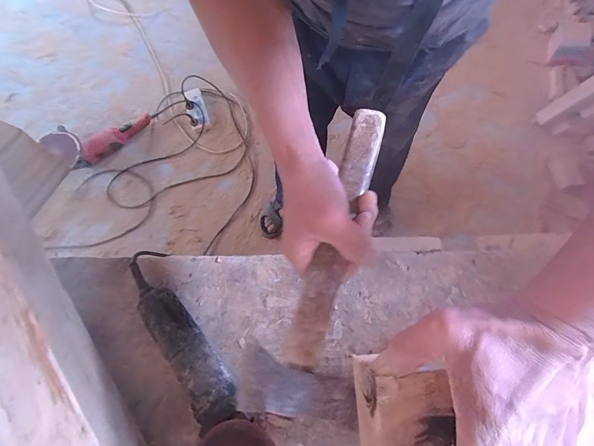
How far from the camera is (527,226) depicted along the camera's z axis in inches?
46.55

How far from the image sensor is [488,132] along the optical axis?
133.8cm

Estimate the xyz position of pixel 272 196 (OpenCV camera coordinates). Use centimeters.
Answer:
(-9.7, -10.6, 127.9)

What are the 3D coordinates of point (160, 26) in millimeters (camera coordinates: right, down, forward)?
(-614, -884, 1443)

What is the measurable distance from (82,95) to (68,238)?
643mm

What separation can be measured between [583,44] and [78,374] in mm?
2113

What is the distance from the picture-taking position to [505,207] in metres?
1.196

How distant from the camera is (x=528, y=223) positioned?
1.184 metres

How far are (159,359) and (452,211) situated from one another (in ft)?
3.680

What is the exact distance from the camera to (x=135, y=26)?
1544 mm

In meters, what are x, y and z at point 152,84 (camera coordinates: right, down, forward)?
(-0.671, -0.646, 1.495)

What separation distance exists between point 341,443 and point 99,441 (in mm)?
291

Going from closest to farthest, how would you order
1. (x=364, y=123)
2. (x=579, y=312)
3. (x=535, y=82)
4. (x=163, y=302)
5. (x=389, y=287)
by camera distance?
(x=579, y=312) → (x=364, y=123) → (x=163, y=302) → (x=389, y=287) → (x=535, y=82)

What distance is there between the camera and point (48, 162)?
1.723ft

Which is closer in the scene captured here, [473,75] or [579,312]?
[579,312]

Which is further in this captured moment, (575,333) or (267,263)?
(267,263)

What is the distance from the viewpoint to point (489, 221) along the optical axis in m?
1.171

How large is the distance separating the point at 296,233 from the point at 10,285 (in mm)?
299

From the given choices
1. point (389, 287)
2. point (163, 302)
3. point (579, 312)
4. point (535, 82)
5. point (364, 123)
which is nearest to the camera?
point (579, 312)

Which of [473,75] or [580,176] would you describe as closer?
[580,176]

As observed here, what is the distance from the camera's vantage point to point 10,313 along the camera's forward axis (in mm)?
321

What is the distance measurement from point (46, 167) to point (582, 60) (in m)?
2.021

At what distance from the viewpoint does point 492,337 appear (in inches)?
8.01
